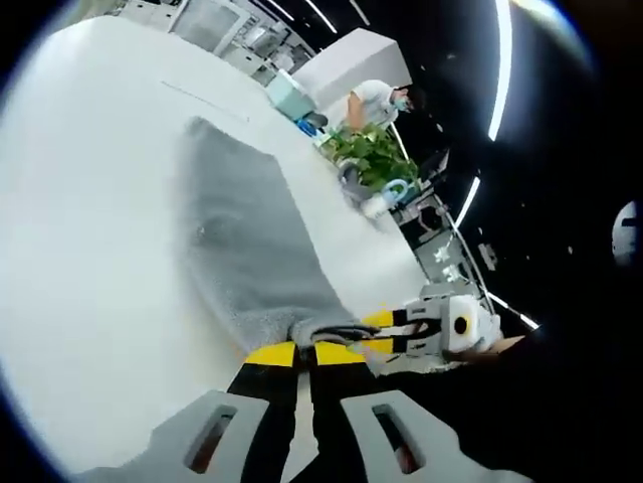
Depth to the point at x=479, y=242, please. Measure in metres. 4.198 metres
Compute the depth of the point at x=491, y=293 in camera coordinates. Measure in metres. 4.051 metres
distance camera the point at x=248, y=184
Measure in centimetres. 25.5 centimetres
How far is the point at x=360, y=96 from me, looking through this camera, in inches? 48.9 inches
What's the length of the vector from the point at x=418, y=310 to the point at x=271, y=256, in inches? 7.8 inches
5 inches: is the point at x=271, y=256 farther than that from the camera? yes
